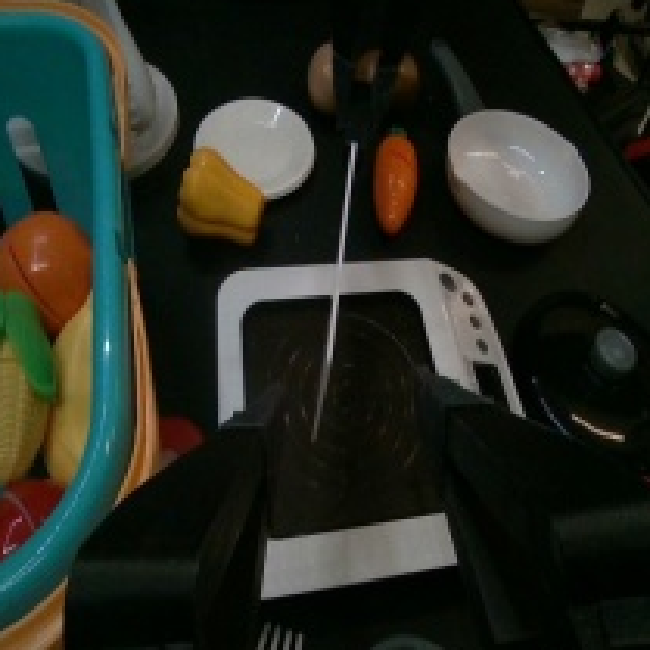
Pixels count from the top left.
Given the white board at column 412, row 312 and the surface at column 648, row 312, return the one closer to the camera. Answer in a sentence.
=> In this photo, of the white board at column 412, row 312 and the surface at column 648, row 312, the one closer to the camera is the white board at column 412, row 312.
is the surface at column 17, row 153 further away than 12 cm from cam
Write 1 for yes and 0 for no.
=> 1
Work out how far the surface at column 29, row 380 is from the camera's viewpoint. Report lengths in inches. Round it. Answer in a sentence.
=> Relative to the camera, the surface at column 29, row 380 sits at a depth of 9 in.
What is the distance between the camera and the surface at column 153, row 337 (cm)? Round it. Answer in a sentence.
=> The camera is separated from the surface at column 153, row 337 by 32 cm.
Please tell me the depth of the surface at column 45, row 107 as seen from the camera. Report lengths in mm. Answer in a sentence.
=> From the lens, the surface at column 45, row 107 is about 270 mm away.
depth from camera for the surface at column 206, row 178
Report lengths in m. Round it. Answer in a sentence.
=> Measured from the camera, the surface at column 206, row 178 is 0.34 m away.
